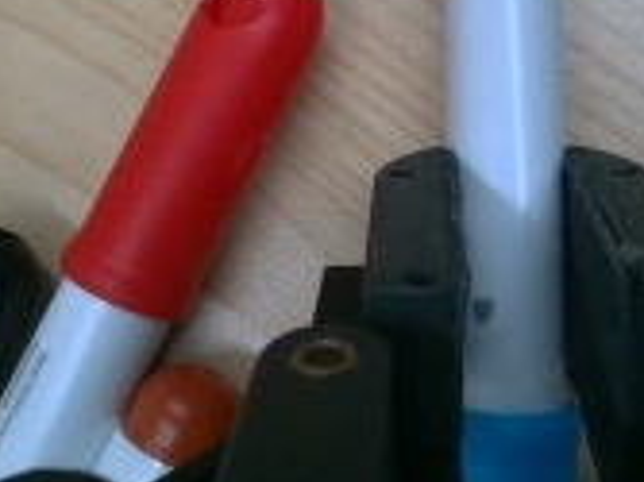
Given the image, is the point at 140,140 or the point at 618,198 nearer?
the point at 618,198

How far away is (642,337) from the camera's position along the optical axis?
0.223ft

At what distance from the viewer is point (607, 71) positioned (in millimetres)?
108

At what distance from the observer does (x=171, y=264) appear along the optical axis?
10.6cm

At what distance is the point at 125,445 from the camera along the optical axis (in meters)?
0.107

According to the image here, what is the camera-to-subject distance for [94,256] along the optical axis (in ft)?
0.345

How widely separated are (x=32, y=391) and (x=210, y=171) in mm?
33

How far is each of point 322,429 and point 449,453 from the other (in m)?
0.017

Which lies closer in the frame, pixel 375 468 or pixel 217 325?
pixel 375 468

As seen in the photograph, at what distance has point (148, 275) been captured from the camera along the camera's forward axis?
0.346 ft

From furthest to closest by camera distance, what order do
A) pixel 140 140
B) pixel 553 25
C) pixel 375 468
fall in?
pixel 140 140, pixel 553 25, pixel 375 468

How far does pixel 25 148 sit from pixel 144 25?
24 mm

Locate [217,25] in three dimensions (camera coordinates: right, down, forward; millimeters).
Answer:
(-12, -26, 102)

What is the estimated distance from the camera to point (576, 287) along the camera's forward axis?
8.2cm

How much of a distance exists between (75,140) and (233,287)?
3.1 centimetres

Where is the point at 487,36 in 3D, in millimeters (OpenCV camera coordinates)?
(17, -21, 83)

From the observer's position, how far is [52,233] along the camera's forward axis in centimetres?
12.3

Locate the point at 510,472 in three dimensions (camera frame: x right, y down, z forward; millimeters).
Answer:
(19, 23, 83)

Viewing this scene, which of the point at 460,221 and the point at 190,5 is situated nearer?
the point at 460,221

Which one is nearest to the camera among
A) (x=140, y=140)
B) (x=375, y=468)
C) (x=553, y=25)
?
(x=375, y=468)

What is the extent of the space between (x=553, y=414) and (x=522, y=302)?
1.2 centimetres

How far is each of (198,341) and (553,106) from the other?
0.060 m

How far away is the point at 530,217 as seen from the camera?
8.4cm
